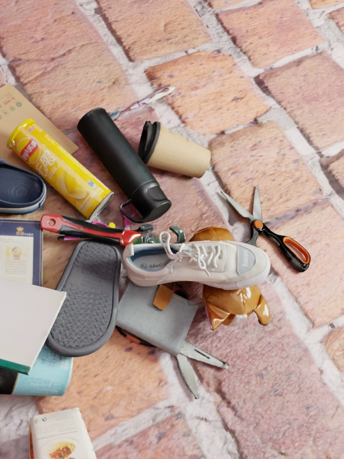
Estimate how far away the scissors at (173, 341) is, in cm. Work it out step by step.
Opposite edges: (128, 282), (226, 369)
True span across the view ~ 22.8 cm
Span in pixels = sqrt((226 - 128)**2 + (369 - 282)**2) = 131 px
Focal length ~ 580 px
Distance from the camera = focal length * true span / span in pixels = 580 * 22.8 / 131 = 100.9 cm
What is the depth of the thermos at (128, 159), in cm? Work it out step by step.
Opposite edges: (85, 114), (155, 220)
True span across the view ~ 24.5 cm
Span in pixels = sqrt((155 - 85)**2 + (220 - 114)**2) = 127 px
Distance from the camera = focal length * true span / span in pixels = 580 * 24.5 / 127 = 111.9 cm
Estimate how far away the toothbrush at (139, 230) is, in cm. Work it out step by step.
Opposite edges: (58, 236), (154, 228)
True span across the view ~ 17.6 cm
Span in pixels = sqrt((154 - 58)**2 + (236 - 228)**2) = 96 px
Distance from the camera = focal length * true span / span in pixels = 580 * 17.6 / 96 = 106.3 cm
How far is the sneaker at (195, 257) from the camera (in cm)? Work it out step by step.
Opposite edges: (121, 257), (270, 263)
True span across the view ~ 24.6 cm
Span in pixels = sqrt((270 - 121)**2 + (263 - 257)**2) = 149 px
Distance from the camera = focal length * true span / span in pixels = 580 * 24.6 / 149 = 95.8 cm
